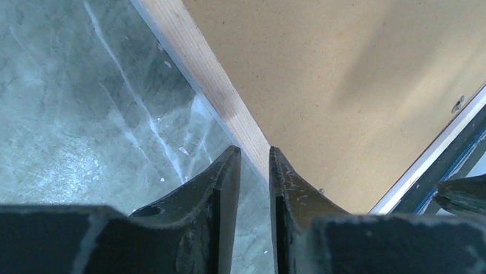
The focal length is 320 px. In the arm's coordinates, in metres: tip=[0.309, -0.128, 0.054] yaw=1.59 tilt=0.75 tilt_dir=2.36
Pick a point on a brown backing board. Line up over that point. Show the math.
Brown backing board: pixel (355, 31)
Going straight down, the gripper lands at: (220, 124)
Error right in the picture ≈ 0.101 m
Error up in the picture ≈ 0.044 m
Picture right, in the arm's axes = (cos(yaw), sin(yaw)) = (cos(1.59), sin(1.59)) = (-0.019, 1.000)
Picture up, in the arm's axes = (-sin(yaw), cos(yaw)) = (-1.000, -0.019)
Move = error right × picture right + error up × picture up = 0.101 × (-0.019, 1.000) + 0.044 × (-1.000, -0.019) = (-0.046, 0.100) m
New position = tip + move = (0.309, -0.128) + (-0.046, 0.100) = (0.263, -0.028) m
Length of the move = √((-0.046)² + 0.100²) = 0.110 m
Lined up already (within 0.02 m)? 0.110 ≥ 0.02, so no
